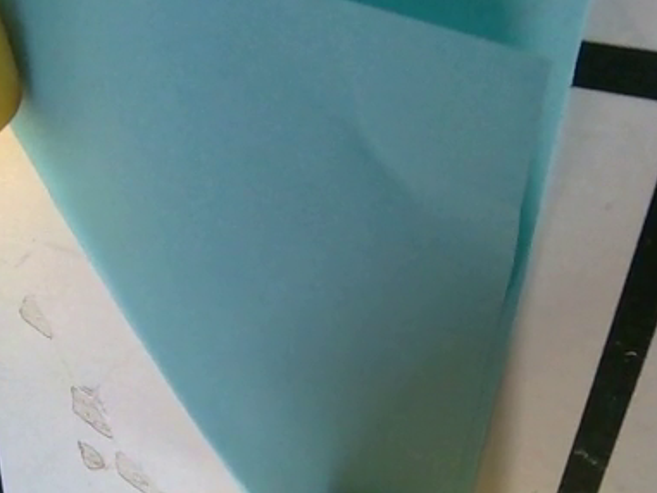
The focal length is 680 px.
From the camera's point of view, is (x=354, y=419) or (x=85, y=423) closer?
(x=354, y=419)

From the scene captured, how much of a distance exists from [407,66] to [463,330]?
2.8 centimetres

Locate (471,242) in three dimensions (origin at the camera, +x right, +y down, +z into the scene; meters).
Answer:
(0.015, 0.000, 0.070)

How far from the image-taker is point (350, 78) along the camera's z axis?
7.0 cm

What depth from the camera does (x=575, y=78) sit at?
0.06 meters

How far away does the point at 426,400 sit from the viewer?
78 millimetres

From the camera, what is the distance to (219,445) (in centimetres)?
9.7

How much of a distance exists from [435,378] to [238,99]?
1.52 inches

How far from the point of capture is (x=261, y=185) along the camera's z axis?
80 millimetres

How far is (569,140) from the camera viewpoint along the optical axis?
63 millimetres

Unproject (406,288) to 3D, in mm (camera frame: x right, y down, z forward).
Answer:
(9, 5, 75)

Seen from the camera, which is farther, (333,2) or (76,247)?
(76,247)

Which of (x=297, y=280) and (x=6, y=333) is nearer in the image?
(x=297, y=280)

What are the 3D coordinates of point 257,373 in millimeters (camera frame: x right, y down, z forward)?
(-9, 17, 89)

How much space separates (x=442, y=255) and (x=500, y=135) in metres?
0.01

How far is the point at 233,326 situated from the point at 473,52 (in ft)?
0.15

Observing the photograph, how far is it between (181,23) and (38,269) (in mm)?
48

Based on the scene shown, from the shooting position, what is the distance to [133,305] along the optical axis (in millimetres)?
97

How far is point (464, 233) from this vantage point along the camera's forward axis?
0.07m

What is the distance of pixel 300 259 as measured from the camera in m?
0.08
